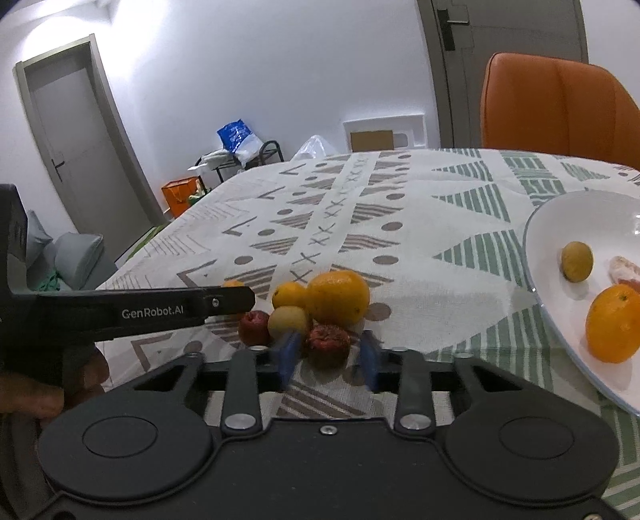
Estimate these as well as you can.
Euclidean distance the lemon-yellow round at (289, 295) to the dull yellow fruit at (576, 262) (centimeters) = 19.3
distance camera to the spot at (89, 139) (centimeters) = 173.3
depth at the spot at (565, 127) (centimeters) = 45.5
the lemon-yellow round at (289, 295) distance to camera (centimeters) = 19.2
